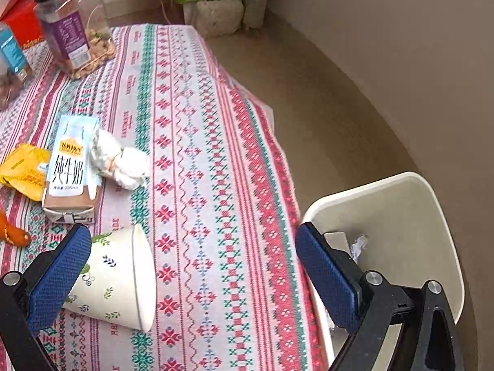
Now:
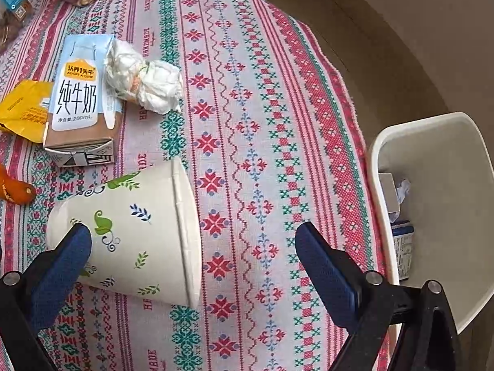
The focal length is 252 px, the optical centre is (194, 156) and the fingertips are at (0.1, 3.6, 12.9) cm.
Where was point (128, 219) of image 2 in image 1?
[101, 265]
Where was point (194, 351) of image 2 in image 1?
[149, 370]
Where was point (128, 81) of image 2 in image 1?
[107, 164]
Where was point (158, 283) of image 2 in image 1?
[119, 310]
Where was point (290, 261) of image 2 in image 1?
[225, 305]
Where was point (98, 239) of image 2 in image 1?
[80, 276]
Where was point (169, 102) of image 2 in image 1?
[138, 181]
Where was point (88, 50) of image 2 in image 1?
[78, 130]
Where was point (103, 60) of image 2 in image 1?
[88, 142]
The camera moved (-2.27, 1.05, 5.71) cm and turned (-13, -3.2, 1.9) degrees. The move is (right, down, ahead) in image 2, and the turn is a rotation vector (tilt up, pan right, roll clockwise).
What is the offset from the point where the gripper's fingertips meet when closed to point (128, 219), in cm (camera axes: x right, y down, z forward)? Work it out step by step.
Match in image 1: (101, 265)
Lens distortion: too large to triangulate
Depth by eye ≈ 11.7 cm
Right of the camera ≈ -3.3 cm
Down from the camera ≈ 3.1 cm
From the fingertips = (right, down, depth) - fingertips = (-3.3, 3.1, 11.7) - (0.1, 3.6, 12.9) = (-3.4, -0.5, -1.2) cm
Would closing now pinch that exact spot? maybe
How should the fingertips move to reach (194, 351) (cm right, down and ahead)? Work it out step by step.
Match in image 1: (149, 370)
Lens distortion: too large to triangulate
Depth by eye ≈ 12.8 cm
Right of the camera ≈ 0.0 cm
Down from the camera ≈ 12.8 cm
From the fingertips = (right, down, depth) - fingertips = (0.0, 12.8, 12.8) - (0.1, 3.6, 12.9) = (-0.1, 9.2, -0.1) cm
Would closing now pinch that exact spot? no
